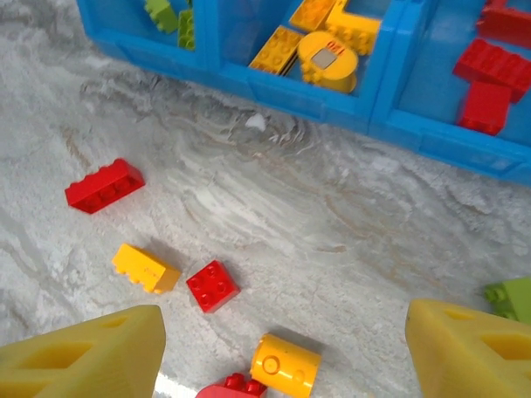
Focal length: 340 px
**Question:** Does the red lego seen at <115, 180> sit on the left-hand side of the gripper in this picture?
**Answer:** yes

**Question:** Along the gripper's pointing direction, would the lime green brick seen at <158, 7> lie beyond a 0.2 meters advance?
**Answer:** yes

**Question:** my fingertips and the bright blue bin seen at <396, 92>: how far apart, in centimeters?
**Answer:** ~21.7 centimeters

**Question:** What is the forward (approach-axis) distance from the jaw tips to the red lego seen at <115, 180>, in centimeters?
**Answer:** ~21.8 centimeters

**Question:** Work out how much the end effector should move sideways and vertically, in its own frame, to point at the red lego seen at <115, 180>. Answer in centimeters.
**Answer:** left: 15.3 centimeters; down: 5.4 centimeters

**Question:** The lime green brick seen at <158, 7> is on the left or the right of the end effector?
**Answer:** left

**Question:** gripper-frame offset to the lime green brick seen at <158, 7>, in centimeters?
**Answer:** left: 13.6 centimeters; up: 9.4 centimeters; forward: 35.7 centimeters

